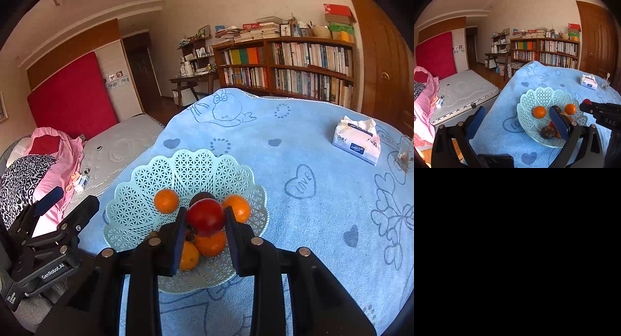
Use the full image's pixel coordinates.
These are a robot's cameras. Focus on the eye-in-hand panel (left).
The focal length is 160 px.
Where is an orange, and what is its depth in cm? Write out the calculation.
Location: (166, 201)
Opposite edges: (166, 188), (166, 214)
Apparent size = 214 − 188 = 26 px
Real size ≈ 3.9 cm
Depth = focal length × real size / apparent size = 160 × 3.9 / 26 = 24.0 cm
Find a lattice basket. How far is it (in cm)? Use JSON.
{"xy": [181, 168], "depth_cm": 27.2}
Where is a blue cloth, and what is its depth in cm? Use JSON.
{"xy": [324, 206], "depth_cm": 19.1}
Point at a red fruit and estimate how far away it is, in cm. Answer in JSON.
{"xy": [206, 216], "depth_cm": 10.5}
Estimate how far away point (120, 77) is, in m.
2.682
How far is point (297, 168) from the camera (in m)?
0.258
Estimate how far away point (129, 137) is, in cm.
152.2
